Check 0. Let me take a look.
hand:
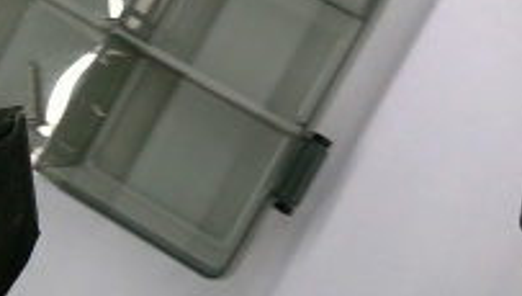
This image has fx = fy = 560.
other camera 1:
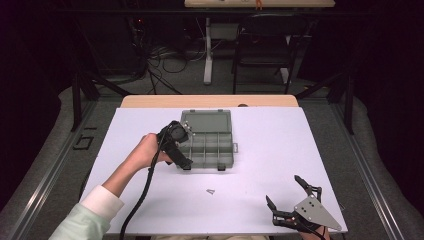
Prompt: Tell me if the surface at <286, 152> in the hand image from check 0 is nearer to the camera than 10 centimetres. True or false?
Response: false

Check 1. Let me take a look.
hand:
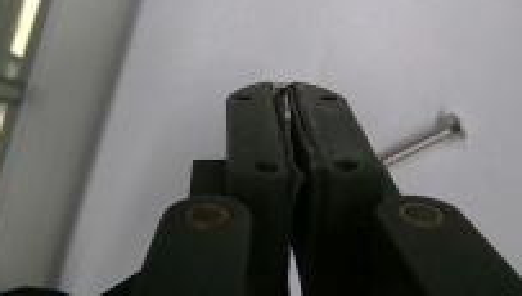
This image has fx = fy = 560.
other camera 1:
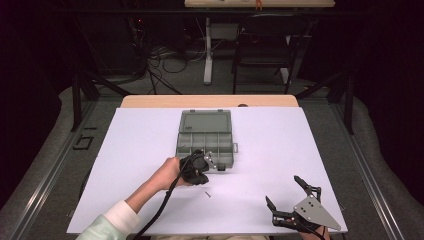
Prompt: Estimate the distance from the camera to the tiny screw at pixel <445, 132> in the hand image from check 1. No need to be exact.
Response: The tiny screw at pixel <445, 132> in the hand image from check 1 is at a depth of 14 centimetres.

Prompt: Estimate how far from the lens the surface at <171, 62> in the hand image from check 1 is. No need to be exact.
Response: The camera sees the surface at <171, 62> in the hand image from check 1 at a depth of 13 centimetres.

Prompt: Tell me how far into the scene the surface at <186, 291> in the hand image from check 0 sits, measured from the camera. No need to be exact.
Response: From the lens, the surface at <186, 291> in the hand image from check 0 is about 20 centimetres away.

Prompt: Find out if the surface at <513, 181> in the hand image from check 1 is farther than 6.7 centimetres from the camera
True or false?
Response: true

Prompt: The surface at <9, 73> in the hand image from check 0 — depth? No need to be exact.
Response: Relative to the camera, the surface at <9, 73> in the hand image from check 0 sits at a depth of 20 centimetres.

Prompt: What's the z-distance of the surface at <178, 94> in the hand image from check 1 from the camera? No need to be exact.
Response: From the lens, the surface at <178, 94> in the hand image from check 1 is about 13 centimetres away.

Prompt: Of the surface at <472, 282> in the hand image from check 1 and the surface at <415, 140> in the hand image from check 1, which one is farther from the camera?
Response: From the camera's viewpoint, the farther of the surface at <415, 140> in the hand image from check 1 and the surface at <472, 282> in the hand image from check 1 is the surface at <415, 140> in the hand image from check 1.

